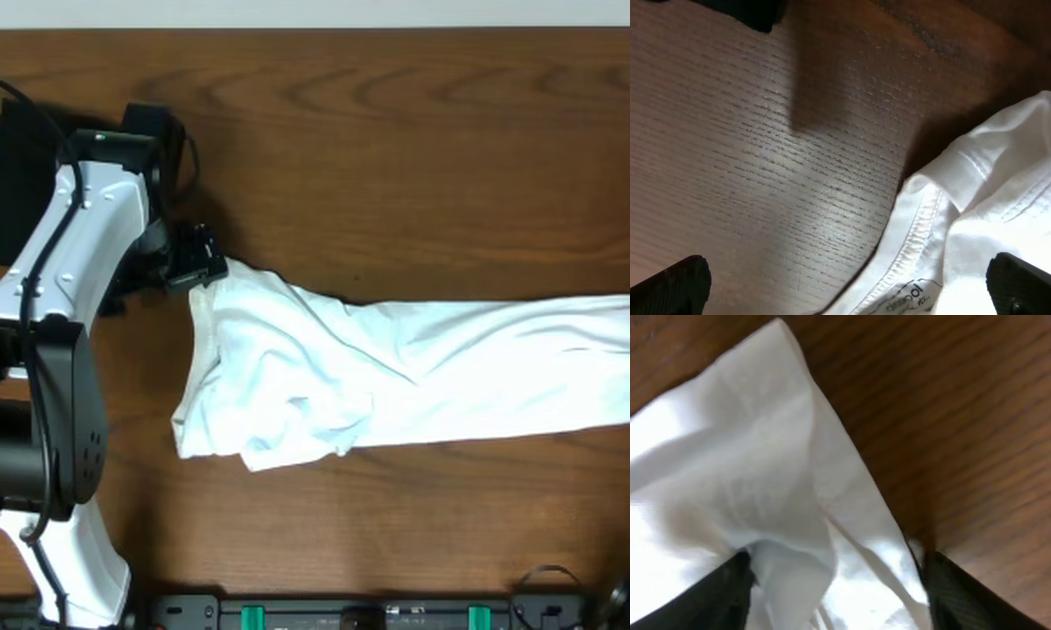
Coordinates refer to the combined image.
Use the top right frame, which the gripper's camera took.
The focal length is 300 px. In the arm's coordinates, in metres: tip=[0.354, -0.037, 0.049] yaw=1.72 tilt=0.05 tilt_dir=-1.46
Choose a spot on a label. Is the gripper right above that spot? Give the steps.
Label: pixel (906, 297)
Going straight down, the gripper lands at: (853, 179)
Offset right in the image ≈ 0.034 m
Offset up in the image ≈ -0.078 m
Image right, in the arm's axes = (cos(yaw), sin(yaw)) = (cos(1.72), sin(1.72)) = (-0.149, 0.989)
Image up, in the arm's axes = (-sin(yaw), cos(yaw)) = (-0.989, -0.149)
Move = offset right × image right + offset up × image up = 0.034 × (-0.149, 0.989) + (-0.078) × (-0.989, -0.149) = (0.072, 0.045) m
Target = tip + move = (0.354, -0.037) + (0.072, 0.045) = (0.426, 0.008) m
Distance to move = √(0.072² + 0.045²) = 0.085 m
Lined up (within 0.02 m)? 0.085 ≥ 0.02, so no
